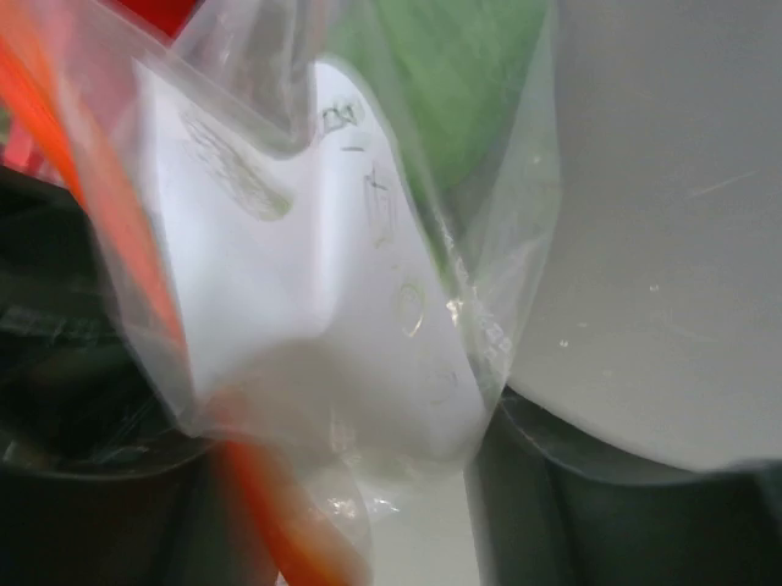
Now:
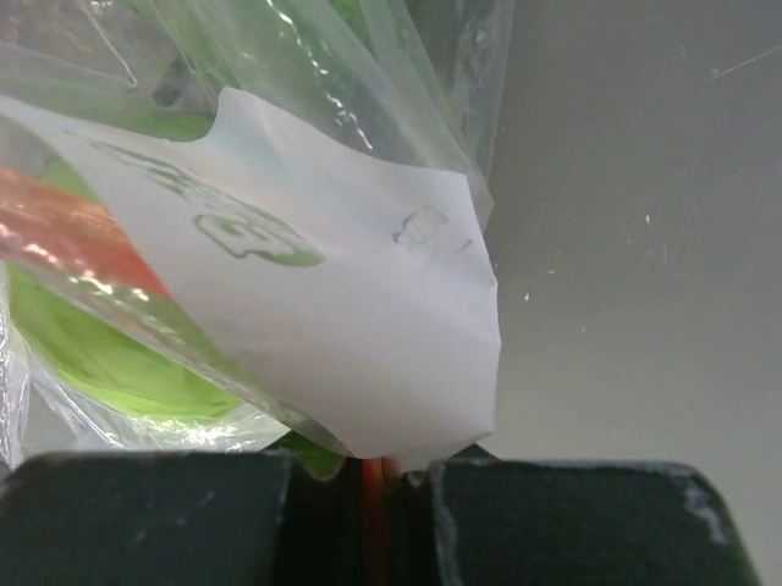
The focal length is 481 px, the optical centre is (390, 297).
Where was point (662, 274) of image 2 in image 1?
[666, 330]
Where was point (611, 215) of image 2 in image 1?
[626, 284]
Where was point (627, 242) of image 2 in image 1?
[638, 305]
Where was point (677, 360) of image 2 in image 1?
[681, 400]
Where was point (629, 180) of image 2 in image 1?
[639, 260]
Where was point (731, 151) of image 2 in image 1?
[709, 244]
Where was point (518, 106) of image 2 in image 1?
[560, 206]
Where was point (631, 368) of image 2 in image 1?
[644, 405]
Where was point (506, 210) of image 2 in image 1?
[549, 277]
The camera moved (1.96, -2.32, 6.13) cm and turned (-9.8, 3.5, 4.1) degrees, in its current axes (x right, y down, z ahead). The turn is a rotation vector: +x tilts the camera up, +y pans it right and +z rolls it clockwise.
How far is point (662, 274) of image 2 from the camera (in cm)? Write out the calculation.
Match in image 1: (666, 330)
Lens distortion: small
Without the rotation = (666, 330) rotated by (9.8, -3.5, -4.1) degrees = (628, 229)
Shift in y = 229 - 274 = -45 px
Pixels from centre = 229 - 297 = -68 px
Depth = (focal length * move down - pixels from centre * move ahead) / shift = (481 * (-2.32) - (-68) * 6.13) / (-45) = (-1115.92 - (-416.84)) / (-45) = -699.08 / (-45) = 15.5 cm
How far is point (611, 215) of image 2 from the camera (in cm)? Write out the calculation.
Match in image 1: (626, 284)
Lens distortion: small
Without the rotation = (626, 284) rotated by (9.8, -3.5, -4.1) degrees = (591, 186)
Shift in y = 186 - 215 = -29 px
Pixels from centre = 186 - 297 = -111 px
Depth = (focal length * move down - pixels from centre * move ahead) / shift = (481 * (-2.32) - (-111) * 6.13) / (-29) = (-1115.92 - (-680.43)) / (-29) = -435.49 / (-29) = 15.0 cm
